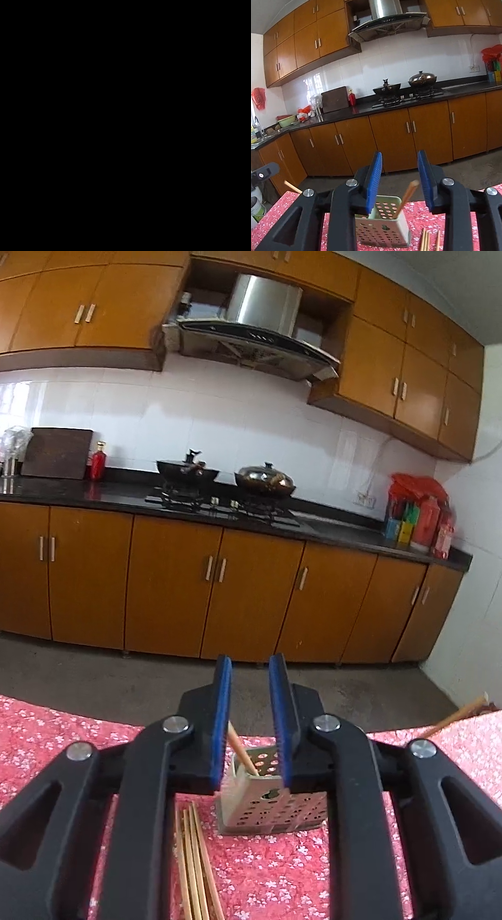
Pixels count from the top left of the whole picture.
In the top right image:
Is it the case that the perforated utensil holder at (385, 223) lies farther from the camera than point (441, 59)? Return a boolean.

False

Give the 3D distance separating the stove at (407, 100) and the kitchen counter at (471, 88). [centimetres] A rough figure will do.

69 cm

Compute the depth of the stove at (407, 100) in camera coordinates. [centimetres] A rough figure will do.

136 cm

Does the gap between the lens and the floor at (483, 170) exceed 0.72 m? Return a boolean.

True

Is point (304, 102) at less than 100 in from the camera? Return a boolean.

True

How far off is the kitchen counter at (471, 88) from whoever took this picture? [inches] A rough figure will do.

49 in

